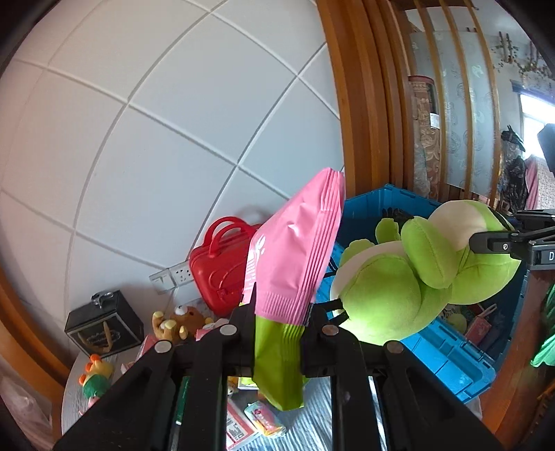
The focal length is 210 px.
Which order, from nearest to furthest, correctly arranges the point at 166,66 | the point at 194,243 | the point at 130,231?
the point at 166,66 < the point at 130,231 < the point at 194,243

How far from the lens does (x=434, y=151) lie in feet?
2.563

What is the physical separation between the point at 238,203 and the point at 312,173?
0.302m

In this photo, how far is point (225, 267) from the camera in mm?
582

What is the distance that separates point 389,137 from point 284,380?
87.9 cm

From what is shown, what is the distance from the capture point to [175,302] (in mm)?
688

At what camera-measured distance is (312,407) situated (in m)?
0.380

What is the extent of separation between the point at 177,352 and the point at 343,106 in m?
0.814

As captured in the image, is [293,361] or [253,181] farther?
[253,181]

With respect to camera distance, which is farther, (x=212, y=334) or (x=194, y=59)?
(x=194, y=59)

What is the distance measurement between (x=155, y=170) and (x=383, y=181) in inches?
31.99

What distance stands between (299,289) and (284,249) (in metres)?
0.018

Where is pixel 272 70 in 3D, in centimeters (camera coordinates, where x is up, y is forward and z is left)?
(54.0, 55.4, 1.7)

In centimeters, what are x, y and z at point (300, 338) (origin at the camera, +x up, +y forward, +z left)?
(-4.3, 8.0, -0.9)

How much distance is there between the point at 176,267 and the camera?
0.652m

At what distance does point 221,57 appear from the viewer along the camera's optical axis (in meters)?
0.467

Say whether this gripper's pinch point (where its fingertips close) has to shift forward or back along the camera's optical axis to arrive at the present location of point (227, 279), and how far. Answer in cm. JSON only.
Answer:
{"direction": "forward", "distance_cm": 46.1}

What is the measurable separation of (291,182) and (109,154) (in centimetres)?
61.3

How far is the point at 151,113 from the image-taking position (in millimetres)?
451

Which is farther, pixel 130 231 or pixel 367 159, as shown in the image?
pixel 367 159

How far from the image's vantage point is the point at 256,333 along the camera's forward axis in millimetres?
80

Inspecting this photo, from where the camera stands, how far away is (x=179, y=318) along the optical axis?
54.3 cm

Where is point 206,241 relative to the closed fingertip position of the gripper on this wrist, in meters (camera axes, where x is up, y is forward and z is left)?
(0.011, 0.491, 0.214)

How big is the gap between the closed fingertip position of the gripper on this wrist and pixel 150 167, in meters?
0.579

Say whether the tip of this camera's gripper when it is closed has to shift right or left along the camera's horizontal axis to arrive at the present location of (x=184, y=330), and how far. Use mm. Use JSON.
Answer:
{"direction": "left", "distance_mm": 260}

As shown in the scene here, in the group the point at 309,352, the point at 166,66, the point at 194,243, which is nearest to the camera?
the point at 309,352

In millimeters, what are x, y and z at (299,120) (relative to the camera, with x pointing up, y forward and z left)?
(398, 673, -75)
